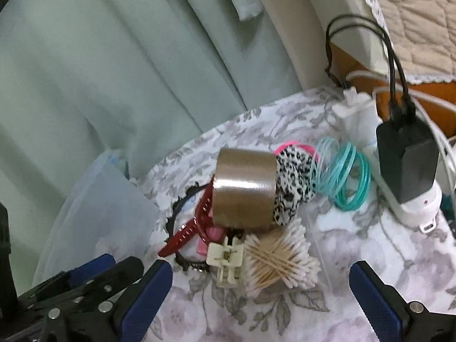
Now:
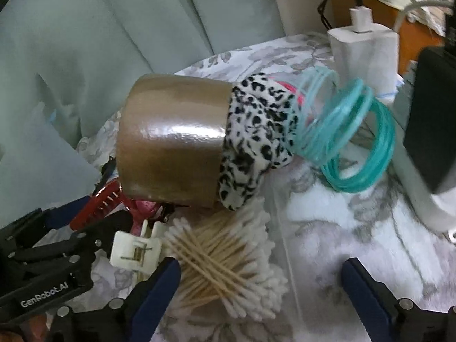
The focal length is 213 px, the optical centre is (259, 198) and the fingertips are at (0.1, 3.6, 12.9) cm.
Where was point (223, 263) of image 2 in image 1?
[282, 256]
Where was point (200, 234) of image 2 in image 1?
[265, 243]
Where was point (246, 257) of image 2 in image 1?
[295, 252]
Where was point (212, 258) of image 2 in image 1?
[275, 254]
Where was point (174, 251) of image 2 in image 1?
[248, 254]
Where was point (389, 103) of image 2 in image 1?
[374, 148]
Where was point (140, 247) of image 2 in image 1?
[227, 251]
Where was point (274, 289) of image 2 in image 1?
[313, 268]
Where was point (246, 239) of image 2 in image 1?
[293, 242]
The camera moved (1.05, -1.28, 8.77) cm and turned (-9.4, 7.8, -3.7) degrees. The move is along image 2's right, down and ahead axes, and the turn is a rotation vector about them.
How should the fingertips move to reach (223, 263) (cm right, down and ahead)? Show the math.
In image 1: (282, 256)
Lens distortion: small
With the camera's turn undone = (282, 256) rotated by (9.4, -7.8, 3.7) degrees = (250, 220)
Shift in y = 220 - 263 = -43 px
Pixels from centre = 220 - 198 = 22 px
Depth = (focal length · move down - pixels from centre · move ahead) / shift = (213 · (-1.28) - 22 · 8.77) / (-43) = (-272.64 - 192.94) / (-43) = -465.58 / (-43) = 10.8 cm
Right of the camera = (x - centre x) · depth / focal length = (223 - 259) · 10.8 / 213 = -1.8 cm
Down from the camera = (y - centre y) · depth / focal length = (263 - 198) · 10.8 / 213 = 3.3 cm
From the fingertips = (right, down, depth) - fingertips = (-1.8, 3.3, 10.8) - (0.1, 3.6, 12.9) = (-1.9, -0.3, -2.1) cm
Would closing now pinch that exact spot? yes
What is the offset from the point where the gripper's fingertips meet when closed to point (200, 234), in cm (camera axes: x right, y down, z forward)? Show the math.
In image 1: (265, 243)
Lens distortion: too large to triangulate
Depth by eye ≈ 11.8 cm
Right of the camera = (x - centre x) · depth / focal length = (200 - 259) · 11.8 / 213 = -3.3 cm
Down from the camera = (y - centre y) · depth / focal length = (234 - 198) · 11.8 / 213 = 2.0 cm
From the fingertips = (right, down, depth) - fingertips = (-3.3, 2.0, 11.8) - (0.1, 3.6, 12.9) = (-3.4, -1.6, -1.1) cm
Would closing now pinch that exact spot? maybe
